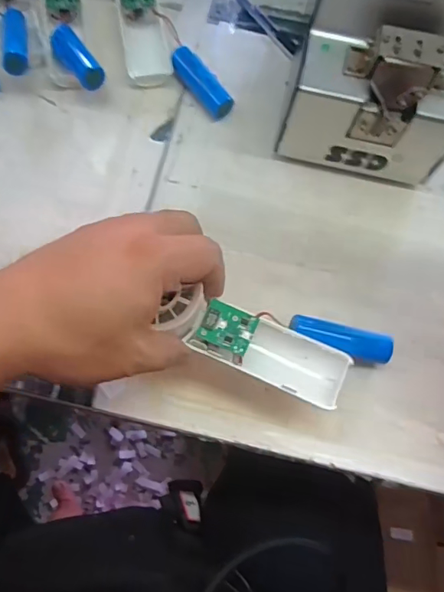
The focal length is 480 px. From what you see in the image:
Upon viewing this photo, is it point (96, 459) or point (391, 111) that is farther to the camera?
point (96, 459)

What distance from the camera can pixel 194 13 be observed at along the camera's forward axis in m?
0.47

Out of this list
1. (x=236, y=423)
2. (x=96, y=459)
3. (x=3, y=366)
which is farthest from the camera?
(x=96, y=459)

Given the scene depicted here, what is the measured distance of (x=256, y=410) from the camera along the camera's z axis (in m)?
0.34

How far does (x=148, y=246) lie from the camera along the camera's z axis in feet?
0.81

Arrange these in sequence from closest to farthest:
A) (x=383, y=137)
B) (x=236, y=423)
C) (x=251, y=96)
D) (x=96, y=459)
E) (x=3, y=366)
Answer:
(x=3, y=366) < (x=236, y=423) < (x=383, y=137) < (x=251, y=96) < (x=96, y=459)

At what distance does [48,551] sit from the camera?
1.256ft

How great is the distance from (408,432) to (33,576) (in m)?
0.32

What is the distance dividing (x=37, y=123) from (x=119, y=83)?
0.08m

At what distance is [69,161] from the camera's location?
1.310 feet

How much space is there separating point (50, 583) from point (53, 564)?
0.01 meters

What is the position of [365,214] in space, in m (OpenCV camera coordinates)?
(0.117, -0.066, 0.408)

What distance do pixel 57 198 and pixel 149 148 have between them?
0.09m

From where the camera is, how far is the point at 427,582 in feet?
2.49

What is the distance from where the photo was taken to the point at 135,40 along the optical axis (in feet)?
1.40

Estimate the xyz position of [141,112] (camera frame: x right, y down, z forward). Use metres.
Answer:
(-0.072, -0.162, 0.421)

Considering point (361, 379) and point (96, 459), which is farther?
point (96, 459)

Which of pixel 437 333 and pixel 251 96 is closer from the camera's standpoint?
pixel 437 333

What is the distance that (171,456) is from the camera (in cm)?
98.2

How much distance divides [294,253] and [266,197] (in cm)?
5.5

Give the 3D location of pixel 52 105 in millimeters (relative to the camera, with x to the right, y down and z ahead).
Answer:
(-149, -167, 413)

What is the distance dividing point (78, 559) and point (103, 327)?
253mm

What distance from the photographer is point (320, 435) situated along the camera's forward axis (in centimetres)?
33.8
